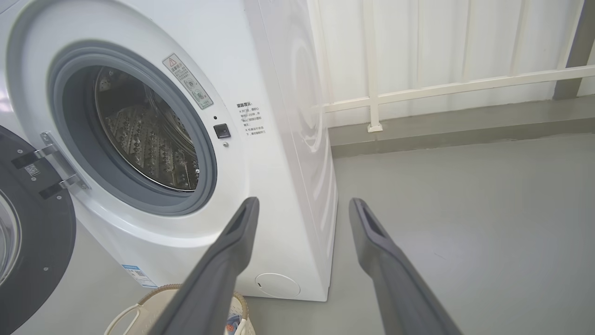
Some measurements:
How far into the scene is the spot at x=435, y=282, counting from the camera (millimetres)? 543 millimetres
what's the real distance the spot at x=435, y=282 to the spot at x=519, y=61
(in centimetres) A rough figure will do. 104 centimetres
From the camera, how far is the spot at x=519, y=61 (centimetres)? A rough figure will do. 92 centimetres
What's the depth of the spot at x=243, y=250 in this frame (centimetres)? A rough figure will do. 8 centimetres
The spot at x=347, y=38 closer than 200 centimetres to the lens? yes
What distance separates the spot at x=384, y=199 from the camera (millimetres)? 839 millimetres
